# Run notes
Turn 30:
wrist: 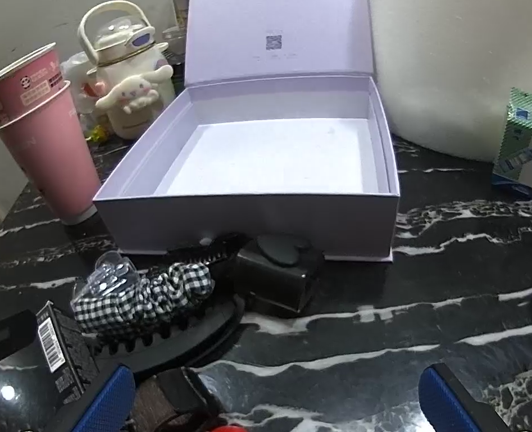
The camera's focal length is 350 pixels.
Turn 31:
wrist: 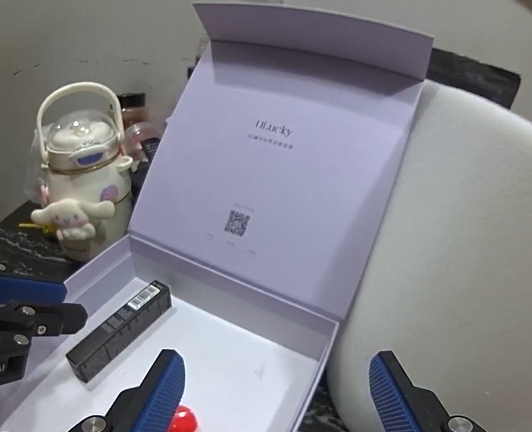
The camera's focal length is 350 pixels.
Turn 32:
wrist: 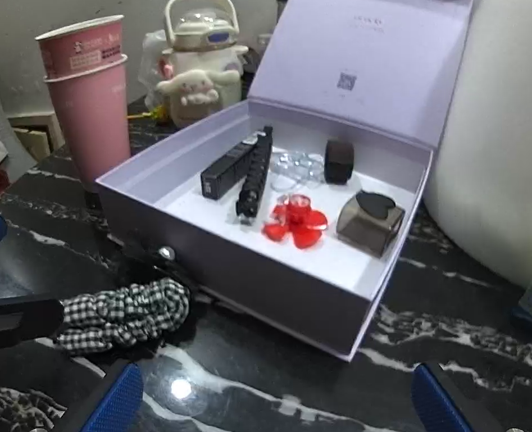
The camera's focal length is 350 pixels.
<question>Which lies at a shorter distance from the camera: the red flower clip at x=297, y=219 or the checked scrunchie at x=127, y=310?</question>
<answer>The checked scrunchie</answer>
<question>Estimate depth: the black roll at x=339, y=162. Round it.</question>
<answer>About 33 cm</answer>
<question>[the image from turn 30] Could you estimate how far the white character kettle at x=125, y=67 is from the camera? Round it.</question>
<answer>About 37 cm</answer>
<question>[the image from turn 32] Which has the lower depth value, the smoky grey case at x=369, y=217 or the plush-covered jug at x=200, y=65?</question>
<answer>The smoky grey case</answer>
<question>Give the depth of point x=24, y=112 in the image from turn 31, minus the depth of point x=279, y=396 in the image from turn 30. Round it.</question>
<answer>43 cm</answer>
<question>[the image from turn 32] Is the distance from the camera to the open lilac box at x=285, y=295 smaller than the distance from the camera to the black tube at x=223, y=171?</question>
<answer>Yes</answer>
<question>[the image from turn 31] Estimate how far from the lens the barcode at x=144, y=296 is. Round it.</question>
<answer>About 30 cm</answer>
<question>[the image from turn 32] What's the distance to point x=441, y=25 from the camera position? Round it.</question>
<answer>About 31 cm</answer>
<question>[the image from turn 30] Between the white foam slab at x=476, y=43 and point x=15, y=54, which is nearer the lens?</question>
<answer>The white foam slab at x=476, y=43</answer>
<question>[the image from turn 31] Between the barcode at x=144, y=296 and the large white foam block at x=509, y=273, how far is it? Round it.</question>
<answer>About 28 cm</answer>
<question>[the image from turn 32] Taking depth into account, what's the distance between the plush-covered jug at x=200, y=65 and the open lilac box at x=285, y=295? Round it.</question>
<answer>About 31 cm</answer>
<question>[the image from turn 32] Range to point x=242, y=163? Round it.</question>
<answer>About 35 cm</answer>
